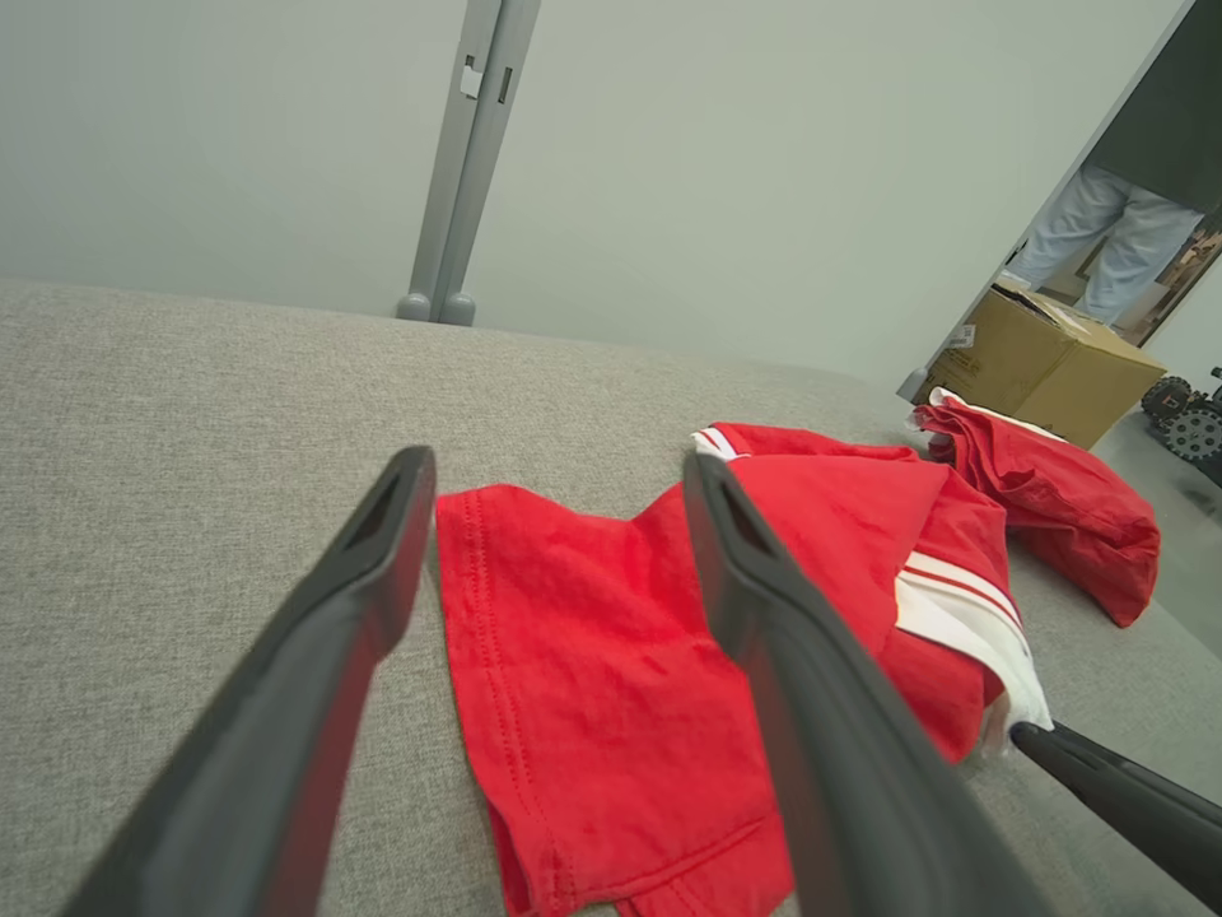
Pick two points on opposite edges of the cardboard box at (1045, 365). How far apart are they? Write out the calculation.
Actual size ≈ 34.9 cm
Opposite edges: (951, 337), (1142, 395)
Size in the image = sqrt((1142 - 951)^2 + (395 - 337)^2) = 200 px
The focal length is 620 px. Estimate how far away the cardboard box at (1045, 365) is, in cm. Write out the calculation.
Distance = focal length * actual size / size in the image = 620 * 34.9 / 200 = 108.2 cm
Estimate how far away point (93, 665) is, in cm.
17.2
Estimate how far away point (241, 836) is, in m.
0.06
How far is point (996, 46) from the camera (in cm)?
77.4
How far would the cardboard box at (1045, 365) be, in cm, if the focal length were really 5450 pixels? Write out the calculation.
Distance = focal length * actual size / size in the image = 5450 * 34.9 / 200 = 951.0 cm
